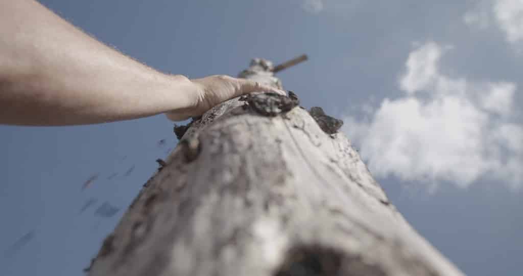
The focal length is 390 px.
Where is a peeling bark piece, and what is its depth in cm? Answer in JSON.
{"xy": [270, 103], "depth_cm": 45.6}
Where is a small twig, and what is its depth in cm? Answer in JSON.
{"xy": [289, 63], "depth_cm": 149.7}
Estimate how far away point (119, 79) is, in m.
0.452
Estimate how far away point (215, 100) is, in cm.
67.0
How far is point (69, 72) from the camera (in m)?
0.394
